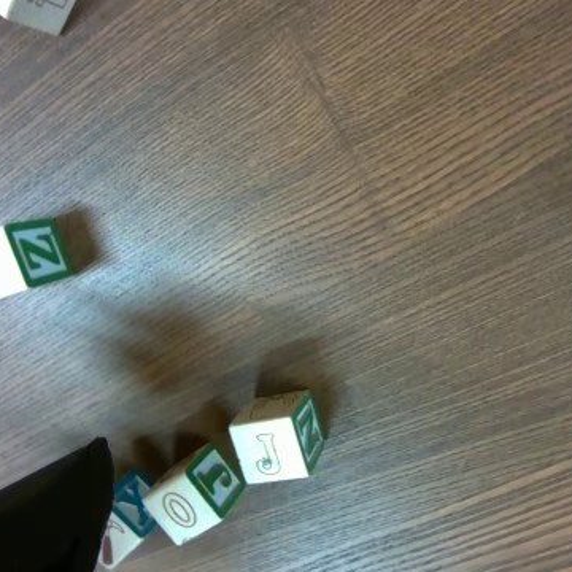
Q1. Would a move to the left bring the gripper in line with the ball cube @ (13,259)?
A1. Yes.

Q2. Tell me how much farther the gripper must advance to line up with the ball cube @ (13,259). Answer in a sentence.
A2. The axial distance from the jaws to the ball cube @ (13,259) is 13.5cm.

